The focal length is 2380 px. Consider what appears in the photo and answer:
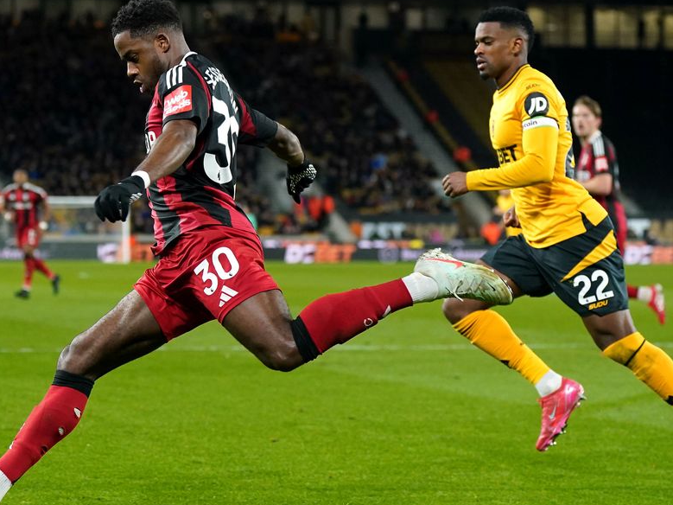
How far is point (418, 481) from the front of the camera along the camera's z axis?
11.0 meters

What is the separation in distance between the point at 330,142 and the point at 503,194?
119ft

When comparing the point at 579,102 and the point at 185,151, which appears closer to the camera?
the point at 185,151

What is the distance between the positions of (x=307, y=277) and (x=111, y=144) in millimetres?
27430

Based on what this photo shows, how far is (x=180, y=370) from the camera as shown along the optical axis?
1975 centimetres

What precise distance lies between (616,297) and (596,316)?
0.45 ft

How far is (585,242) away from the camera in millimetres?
11778

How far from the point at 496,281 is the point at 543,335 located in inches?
644

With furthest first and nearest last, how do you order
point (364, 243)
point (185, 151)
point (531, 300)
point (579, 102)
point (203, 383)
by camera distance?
point (364, 243) → point (531, 300) → point (579, 102) → point (203, 383) → point (185, 151)

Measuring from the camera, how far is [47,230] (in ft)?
193

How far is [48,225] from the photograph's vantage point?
2310 inches

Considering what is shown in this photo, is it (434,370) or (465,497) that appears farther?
(434,370)

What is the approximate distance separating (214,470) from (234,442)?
1563 millimetres

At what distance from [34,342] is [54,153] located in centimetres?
4928

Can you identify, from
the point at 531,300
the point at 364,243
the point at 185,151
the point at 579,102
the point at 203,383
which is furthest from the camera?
the point at 364,243

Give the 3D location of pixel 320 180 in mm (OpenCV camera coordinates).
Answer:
(-510, -2239, 73757)

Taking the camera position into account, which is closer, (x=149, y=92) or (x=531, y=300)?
(x=149, y=92)

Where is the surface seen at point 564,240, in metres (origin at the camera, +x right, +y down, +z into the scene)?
(1.14, -0.06, 11.85)

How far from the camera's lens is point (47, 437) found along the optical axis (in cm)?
911

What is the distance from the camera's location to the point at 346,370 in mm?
19876

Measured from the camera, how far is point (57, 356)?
2132 centimetres

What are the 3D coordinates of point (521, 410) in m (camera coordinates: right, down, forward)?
(1.21, 1.03, 15.53)

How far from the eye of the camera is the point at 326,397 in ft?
54.7
